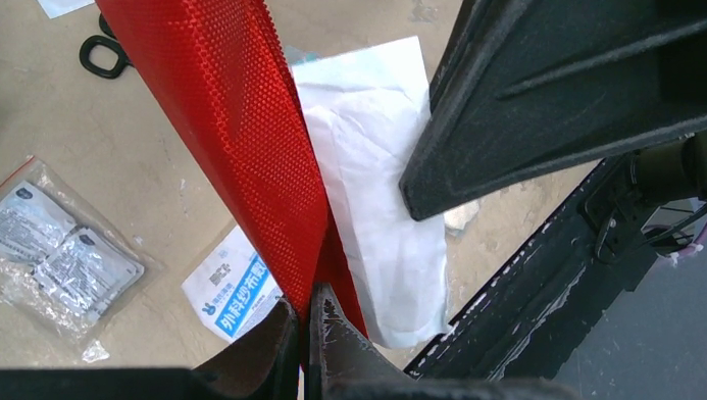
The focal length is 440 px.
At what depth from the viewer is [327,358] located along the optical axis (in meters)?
0.08

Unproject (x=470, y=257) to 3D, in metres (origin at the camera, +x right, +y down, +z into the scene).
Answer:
(0.112, 0.056, 0.425)

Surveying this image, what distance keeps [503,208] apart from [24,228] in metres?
0.41

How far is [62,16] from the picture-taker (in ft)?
1.08

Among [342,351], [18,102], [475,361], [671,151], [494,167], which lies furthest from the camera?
[671,151]

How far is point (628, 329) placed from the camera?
47.3 cm

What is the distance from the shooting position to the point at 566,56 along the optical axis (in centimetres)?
10.8

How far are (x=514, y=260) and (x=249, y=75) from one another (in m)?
0.40

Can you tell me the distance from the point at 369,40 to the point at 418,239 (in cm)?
34.3

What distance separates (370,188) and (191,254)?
0.26 meters

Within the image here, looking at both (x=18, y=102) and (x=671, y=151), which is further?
(x=671, y=151)

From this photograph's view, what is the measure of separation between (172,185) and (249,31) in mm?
275

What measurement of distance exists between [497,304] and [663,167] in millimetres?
232

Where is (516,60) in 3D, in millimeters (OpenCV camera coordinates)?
(38, -33, 106)

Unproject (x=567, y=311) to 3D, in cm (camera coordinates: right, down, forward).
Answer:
(21.7, 11.4, 44.7)

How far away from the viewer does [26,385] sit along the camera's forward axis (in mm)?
32

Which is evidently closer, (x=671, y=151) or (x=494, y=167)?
(x=494, y=167)

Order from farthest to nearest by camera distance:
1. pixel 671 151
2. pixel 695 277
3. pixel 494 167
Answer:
pixel 695 277
pixel 671 151
pixel 494 167

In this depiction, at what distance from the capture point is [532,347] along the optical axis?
425 millimetres

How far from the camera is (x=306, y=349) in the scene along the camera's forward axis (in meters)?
0.10

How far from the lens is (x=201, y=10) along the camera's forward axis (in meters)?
0.08

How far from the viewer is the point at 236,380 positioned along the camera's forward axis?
0.234 feet
